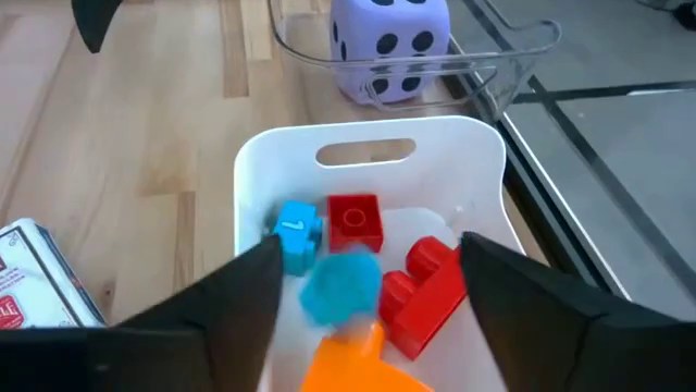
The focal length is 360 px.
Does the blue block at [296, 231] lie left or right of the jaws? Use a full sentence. For alignment with the blue block at [296, 231], the direction of travel is left.
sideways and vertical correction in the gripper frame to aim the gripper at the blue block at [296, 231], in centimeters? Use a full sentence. To center the blue block at [296, 231] on the tool axis, the gripper moves 3.8 cm to the left and 3.1 cm down.
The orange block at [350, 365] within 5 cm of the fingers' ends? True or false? False.
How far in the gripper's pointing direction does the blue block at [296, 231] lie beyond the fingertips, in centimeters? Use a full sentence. The along-axis distance from the fingertips to the blue block at [296, 231] works out to 8.1 cm.
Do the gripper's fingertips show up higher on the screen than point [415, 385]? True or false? True.
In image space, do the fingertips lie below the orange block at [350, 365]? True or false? False.
